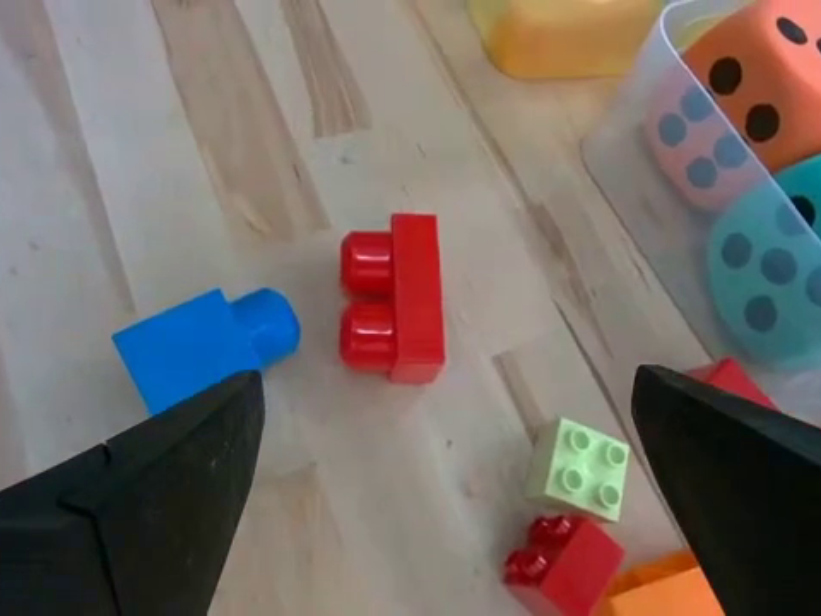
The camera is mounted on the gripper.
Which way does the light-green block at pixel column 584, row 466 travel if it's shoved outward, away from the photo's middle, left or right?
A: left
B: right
B
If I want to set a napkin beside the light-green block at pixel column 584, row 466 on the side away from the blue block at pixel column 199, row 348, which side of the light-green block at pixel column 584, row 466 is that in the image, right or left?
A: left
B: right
B
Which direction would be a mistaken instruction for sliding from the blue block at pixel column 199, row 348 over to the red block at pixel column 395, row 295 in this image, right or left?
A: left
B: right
A
